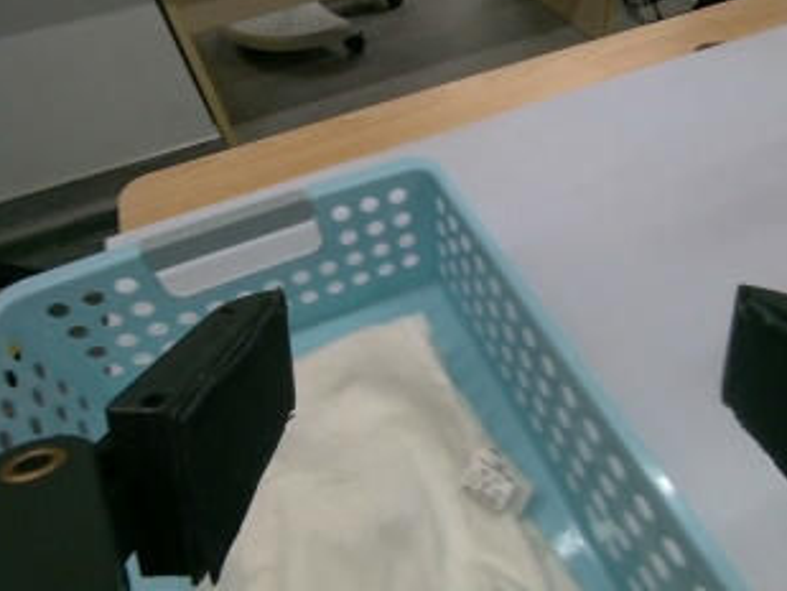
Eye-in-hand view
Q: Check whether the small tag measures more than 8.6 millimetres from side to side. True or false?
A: True
